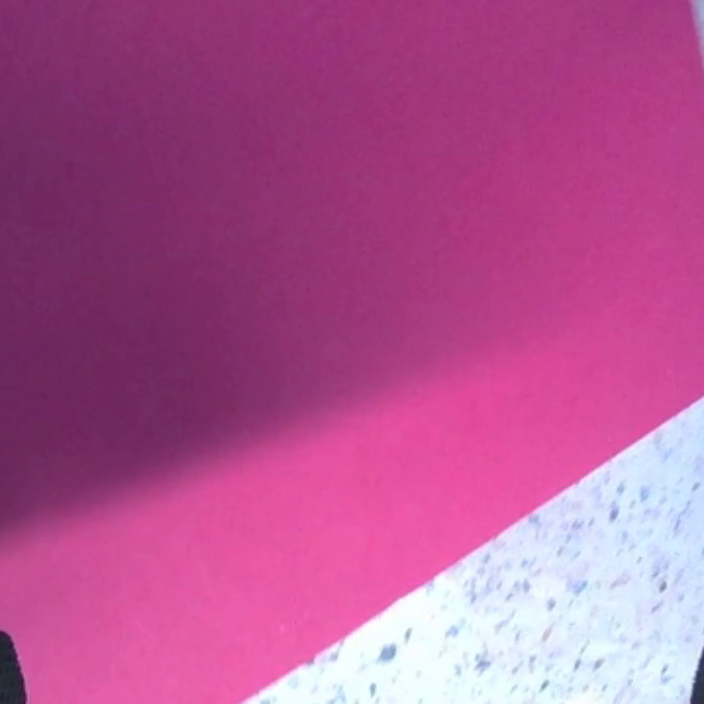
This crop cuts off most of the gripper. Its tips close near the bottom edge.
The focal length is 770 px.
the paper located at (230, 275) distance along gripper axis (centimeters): 5.5
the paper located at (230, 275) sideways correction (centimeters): left: 2.2
